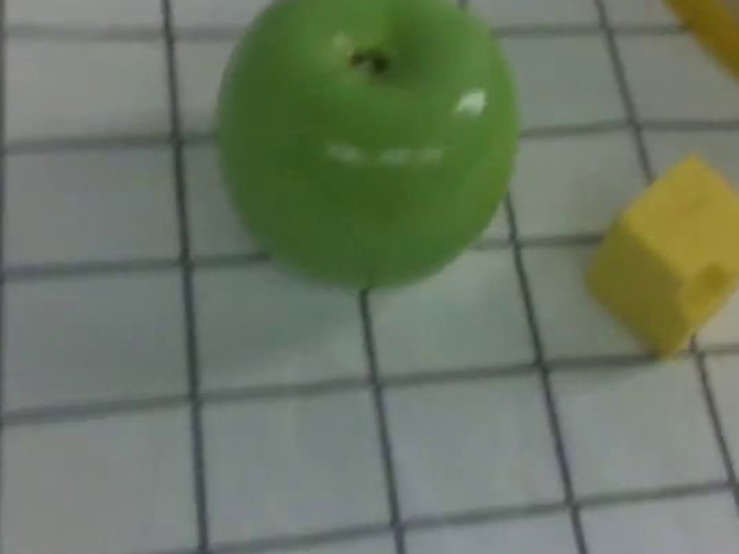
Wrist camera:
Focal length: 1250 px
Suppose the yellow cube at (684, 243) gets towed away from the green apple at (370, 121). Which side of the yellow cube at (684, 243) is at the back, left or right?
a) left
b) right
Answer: a)
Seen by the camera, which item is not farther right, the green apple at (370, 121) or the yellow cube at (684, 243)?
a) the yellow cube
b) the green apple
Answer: b)
